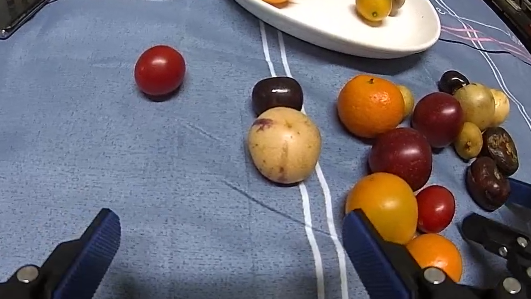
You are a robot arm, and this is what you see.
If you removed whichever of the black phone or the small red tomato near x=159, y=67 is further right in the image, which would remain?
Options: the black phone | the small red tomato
the black phone
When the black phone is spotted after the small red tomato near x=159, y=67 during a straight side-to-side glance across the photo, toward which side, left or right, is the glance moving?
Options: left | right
left
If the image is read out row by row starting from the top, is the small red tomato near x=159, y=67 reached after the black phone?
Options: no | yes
yes
